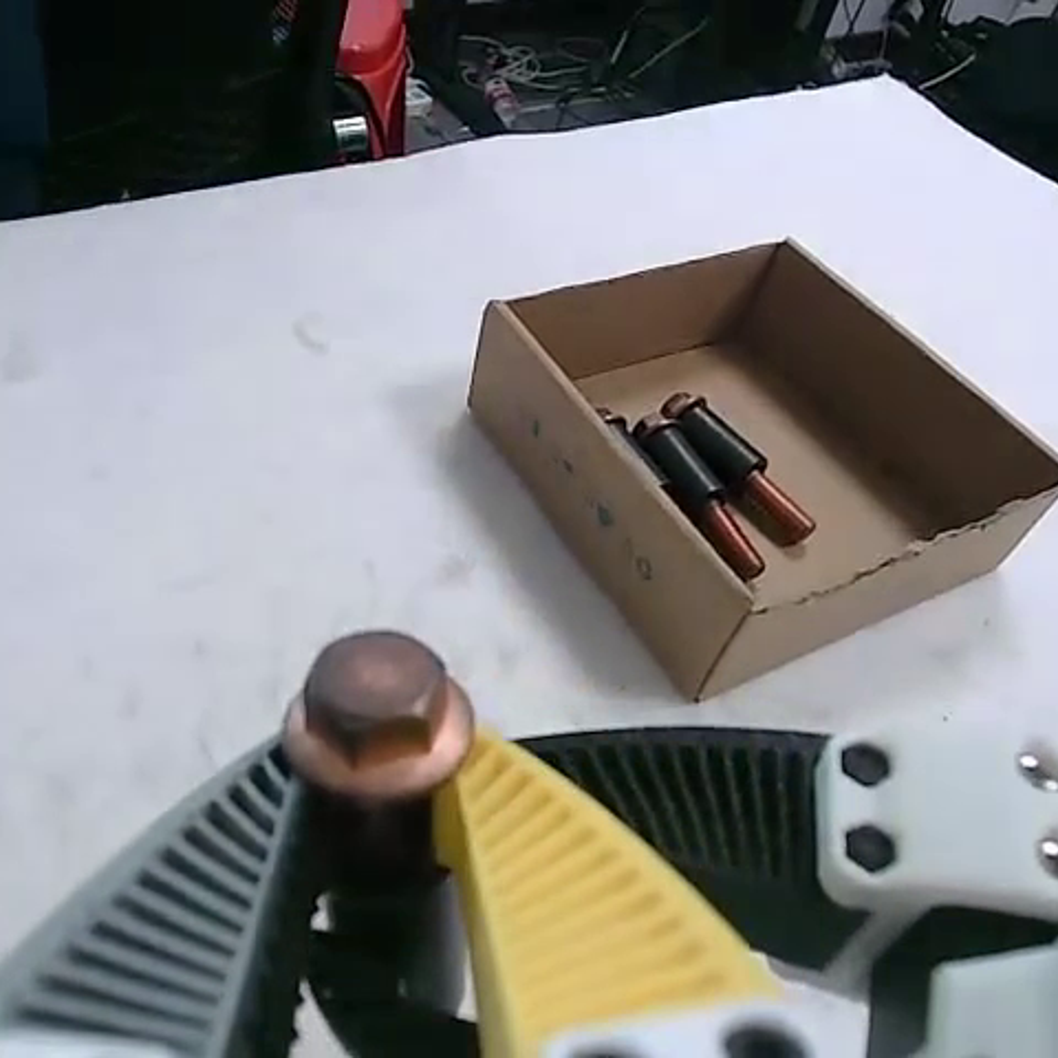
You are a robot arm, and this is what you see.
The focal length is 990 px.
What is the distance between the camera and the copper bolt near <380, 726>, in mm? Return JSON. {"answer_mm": 106}
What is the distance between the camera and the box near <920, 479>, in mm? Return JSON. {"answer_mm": 390}
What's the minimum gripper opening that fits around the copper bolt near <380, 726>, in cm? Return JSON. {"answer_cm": 1.9}
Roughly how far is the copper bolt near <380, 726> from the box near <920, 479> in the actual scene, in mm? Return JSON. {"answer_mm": 348}
